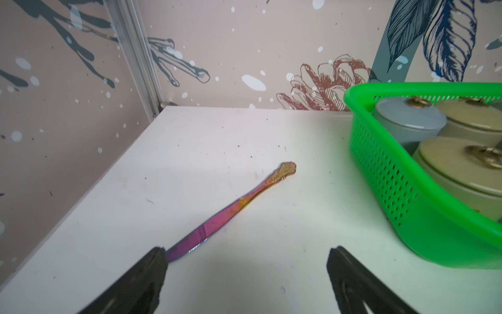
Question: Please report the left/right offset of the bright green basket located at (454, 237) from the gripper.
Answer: 6.7in right

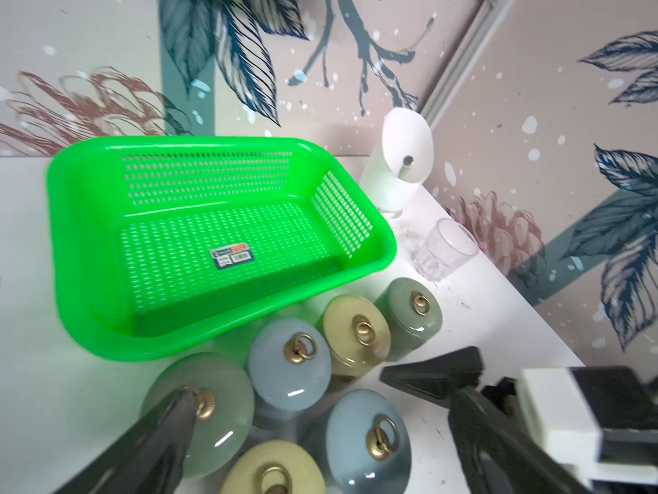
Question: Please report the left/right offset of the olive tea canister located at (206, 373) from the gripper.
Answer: 3.6in left

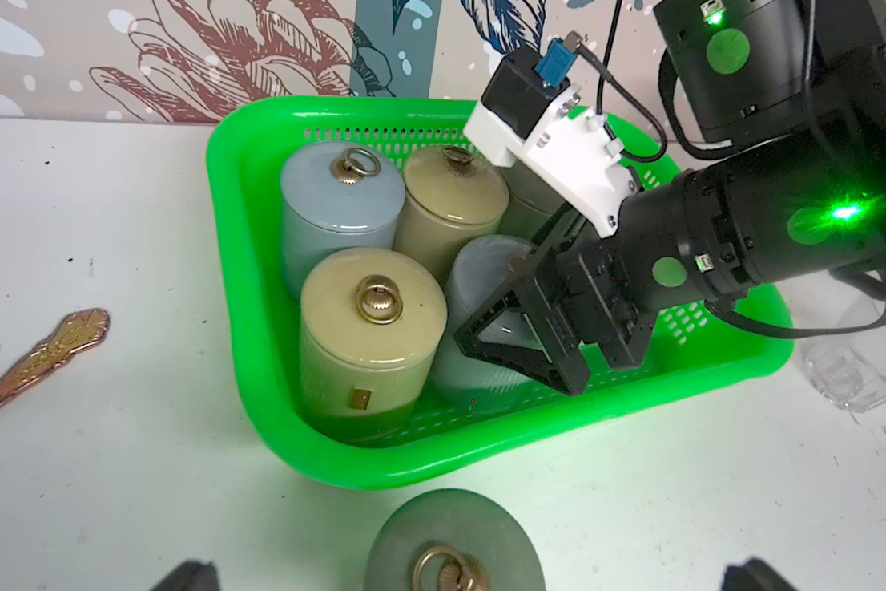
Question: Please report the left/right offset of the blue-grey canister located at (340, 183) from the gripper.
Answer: 3.3in left

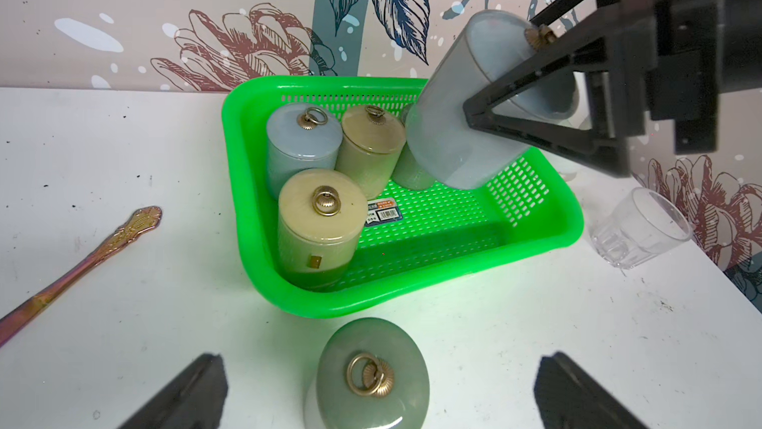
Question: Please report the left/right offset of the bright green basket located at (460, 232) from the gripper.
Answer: 4.1in right

